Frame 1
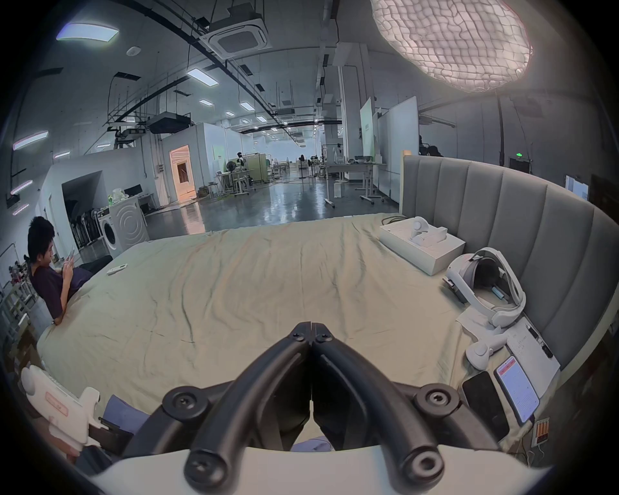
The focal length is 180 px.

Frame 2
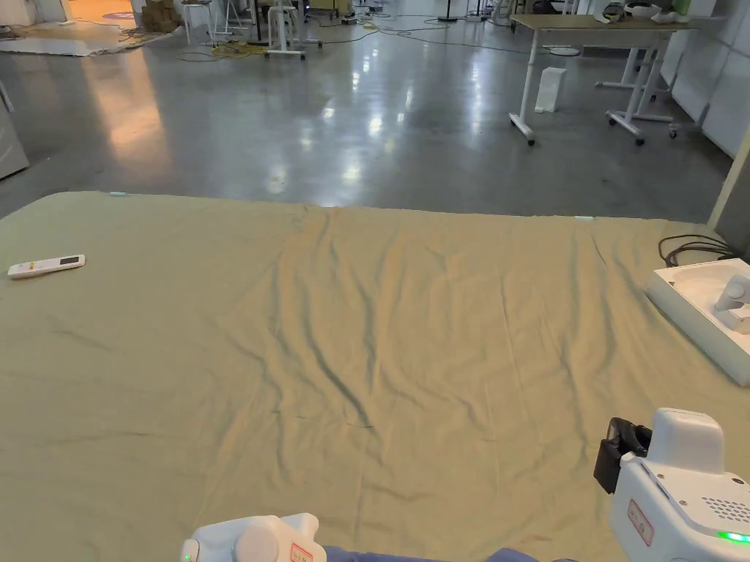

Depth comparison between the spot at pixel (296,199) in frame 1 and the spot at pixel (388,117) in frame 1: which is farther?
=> The spot at pixel (296,199) in frame 1.
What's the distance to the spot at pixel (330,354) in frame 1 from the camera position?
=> Approximately 0.07 m.
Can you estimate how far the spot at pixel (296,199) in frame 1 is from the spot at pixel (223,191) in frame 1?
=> Approximately 3.43 m.
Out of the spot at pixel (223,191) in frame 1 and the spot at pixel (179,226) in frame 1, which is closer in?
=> The spot at pixel (179,226) in frame 1.
